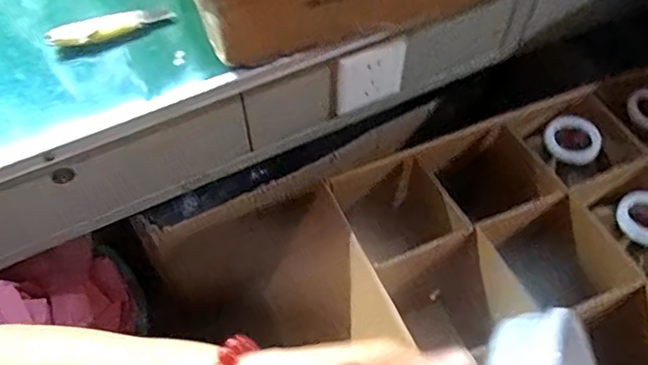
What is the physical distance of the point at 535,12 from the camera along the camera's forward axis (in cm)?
69.1

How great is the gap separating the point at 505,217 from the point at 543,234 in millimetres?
195

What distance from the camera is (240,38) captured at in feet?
1.543

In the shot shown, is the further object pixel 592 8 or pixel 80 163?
pixel 592 8

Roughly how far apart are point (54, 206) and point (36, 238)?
0.052m

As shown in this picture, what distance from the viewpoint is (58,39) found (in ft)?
1.653

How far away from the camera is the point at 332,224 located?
725 mm

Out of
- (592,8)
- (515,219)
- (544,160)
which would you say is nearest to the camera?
(515,219)

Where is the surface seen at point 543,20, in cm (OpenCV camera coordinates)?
(26.4, -19.5, 70.9)

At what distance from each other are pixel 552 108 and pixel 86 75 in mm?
509

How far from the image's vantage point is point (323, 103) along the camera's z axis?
2.031 ft

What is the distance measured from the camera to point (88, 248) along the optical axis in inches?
32.33

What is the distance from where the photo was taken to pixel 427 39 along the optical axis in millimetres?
630

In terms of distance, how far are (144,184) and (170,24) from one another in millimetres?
167

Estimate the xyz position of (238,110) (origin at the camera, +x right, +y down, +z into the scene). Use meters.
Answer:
(-0.086, -0.072, 0.565)

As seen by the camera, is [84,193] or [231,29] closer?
[231,29]

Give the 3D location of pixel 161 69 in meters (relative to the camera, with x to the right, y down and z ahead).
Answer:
(-0.150, -0.104, 0.515)

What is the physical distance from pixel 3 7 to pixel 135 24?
15.7 centimetres

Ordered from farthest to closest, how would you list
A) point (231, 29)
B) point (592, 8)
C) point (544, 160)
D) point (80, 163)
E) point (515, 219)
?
point (592, 8)
point (544, 160)
point (515, 219)
point (80, 163)
point (231, 29)

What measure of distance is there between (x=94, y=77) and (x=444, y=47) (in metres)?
0.380

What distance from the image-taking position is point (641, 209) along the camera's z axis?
58.6 centimetres

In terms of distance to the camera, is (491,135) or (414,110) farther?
(414,110)

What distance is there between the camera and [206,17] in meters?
0.454
